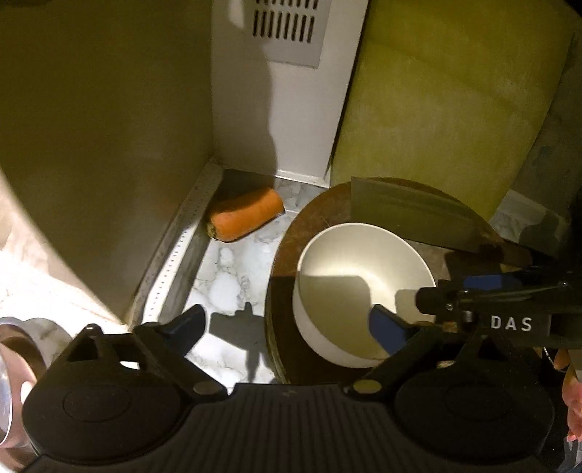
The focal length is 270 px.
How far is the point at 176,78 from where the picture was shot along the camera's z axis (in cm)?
18.1

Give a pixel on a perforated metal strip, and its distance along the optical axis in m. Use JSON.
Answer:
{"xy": [174, 262], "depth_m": 0.250}

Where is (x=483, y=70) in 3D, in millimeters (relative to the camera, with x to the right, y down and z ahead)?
(261, -234, 242)

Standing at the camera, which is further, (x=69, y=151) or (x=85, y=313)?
(x=85, y=313)

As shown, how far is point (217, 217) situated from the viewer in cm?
30.5

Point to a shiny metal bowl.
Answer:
(14,348)

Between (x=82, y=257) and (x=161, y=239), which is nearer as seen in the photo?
(x=82, y=257)

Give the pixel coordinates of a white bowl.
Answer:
(349, 277)

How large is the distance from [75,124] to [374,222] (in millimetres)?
294

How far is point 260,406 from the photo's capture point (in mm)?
53

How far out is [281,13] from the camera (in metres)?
0.190

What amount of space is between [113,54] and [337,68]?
0.676ft

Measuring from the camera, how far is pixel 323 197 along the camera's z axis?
1.039 ft

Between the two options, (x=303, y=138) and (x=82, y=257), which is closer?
(x=82, y=257)

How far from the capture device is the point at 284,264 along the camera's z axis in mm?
257

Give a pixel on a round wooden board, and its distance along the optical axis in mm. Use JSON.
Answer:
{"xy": [312, 218], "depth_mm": 295}

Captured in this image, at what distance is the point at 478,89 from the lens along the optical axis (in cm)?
26.5

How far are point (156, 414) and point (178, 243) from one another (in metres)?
0.234

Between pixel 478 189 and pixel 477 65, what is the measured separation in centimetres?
21.4

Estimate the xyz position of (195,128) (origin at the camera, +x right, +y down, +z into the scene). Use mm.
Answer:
(-96, -118, 251)

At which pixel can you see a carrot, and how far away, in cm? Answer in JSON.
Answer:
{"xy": [246, 214], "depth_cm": 32.1}

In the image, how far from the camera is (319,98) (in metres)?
0.260

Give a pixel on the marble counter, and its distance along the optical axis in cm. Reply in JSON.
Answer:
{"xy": [226, 277], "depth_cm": 31.1}
